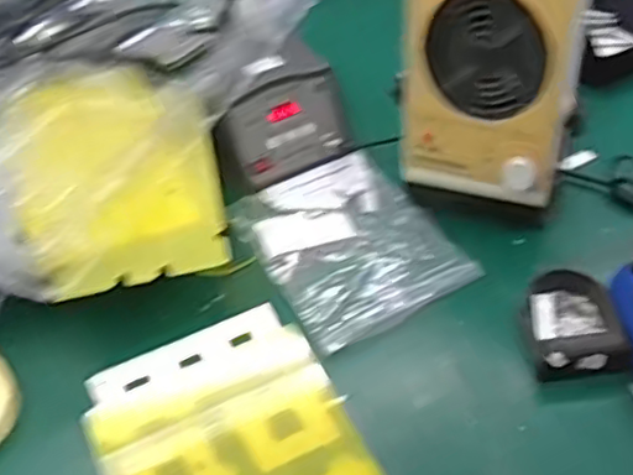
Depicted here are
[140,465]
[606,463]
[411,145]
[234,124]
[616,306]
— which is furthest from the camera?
[234,124]

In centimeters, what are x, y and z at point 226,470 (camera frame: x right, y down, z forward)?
(-5.0, 13.3, 42.8)

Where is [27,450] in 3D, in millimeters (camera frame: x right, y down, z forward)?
(-236, 178, 642)

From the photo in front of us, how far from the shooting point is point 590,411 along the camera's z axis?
1.843 ft

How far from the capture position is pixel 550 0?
0.586 m

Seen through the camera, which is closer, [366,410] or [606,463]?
[606,463]

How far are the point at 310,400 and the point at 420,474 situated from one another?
163mm

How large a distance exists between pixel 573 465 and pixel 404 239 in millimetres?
275

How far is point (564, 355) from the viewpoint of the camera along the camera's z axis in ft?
1.908

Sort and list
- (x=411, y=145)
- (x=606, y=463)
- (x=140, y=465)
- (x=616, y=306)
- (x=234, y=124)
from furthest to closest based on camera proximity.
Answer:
1. (x=234, y=124)
2. (x=411, y=145)
3. (x=616, y=306)
4. (x=606, y=463)
5. (x=140, y=465)

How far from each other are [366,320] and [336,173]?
0.677ft

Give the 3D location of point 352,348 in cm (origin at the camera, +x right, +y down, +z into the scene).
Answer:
(3.2, 9.5, 64.1)

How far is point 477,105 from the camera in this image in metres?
0.665

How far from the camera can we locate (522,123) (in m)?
0.646

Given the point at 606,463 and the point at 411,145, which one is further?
the point at 411,145

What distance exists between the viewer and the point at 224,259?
2.095 feet

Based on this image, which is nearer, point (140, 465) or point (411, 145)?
point (140, 465)

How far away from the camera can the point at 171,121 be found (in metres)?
0.673

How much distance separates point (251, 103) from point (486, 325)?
0.331 m

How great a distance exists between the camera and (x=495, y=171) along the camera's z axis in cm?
67.7

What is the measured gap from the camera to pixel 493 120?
0.659 metres

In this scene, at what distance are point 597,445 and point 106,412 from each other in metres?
0.351

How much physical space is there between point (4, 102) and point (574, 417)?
59.8cm
